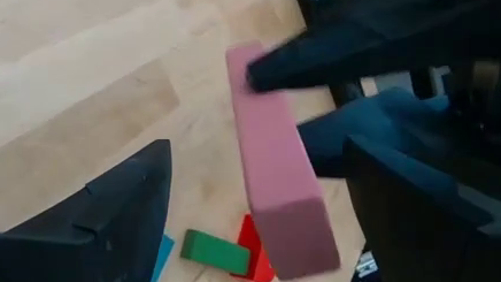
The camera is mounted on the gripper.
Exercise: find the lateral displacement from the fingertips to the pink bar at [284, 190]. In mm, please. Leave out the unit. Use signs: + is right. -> 3
